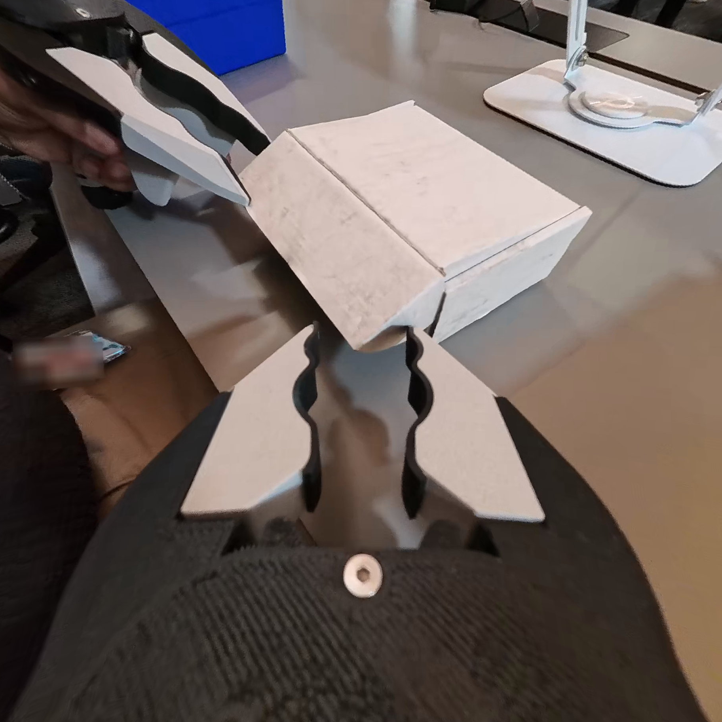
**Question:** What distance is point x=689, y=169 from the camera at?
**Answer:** Approximately 0.272 m.

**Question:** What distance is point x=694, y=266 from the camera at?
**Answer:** Approximately 0.222 m.

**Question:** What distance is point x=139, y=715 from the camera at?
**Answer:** Approximately 0.039 m.

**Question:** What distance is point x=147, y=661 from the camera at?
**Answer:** Approximately 0.043 m.

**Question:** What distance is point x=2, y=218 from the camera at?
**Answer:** Approximately 1.257 m.

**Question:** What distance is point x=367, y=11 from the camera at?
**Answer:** Approximately 0.485 m.

